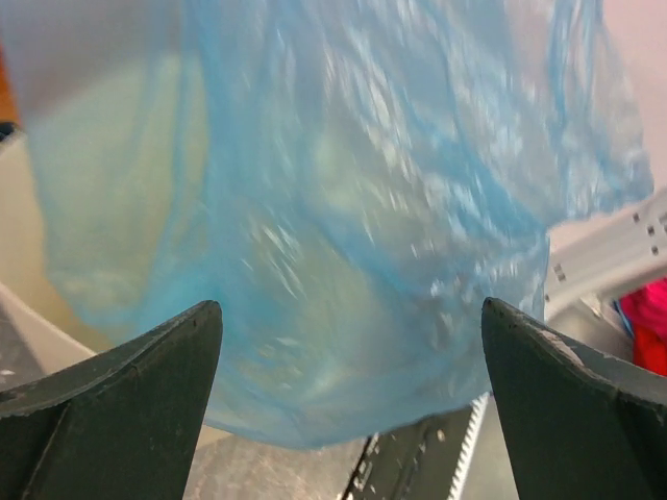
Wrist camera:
> How far does the spot at <647, 44> sit from the spot at <270, 478>? I need it in cm.
about 66.6 cm
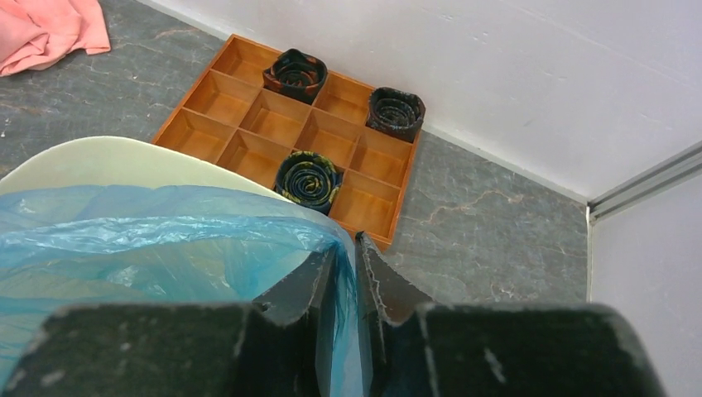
> How far does the spot at <91, 242> sit from the spot at <422, 166>? I need it in cm.
about 48.8 cm
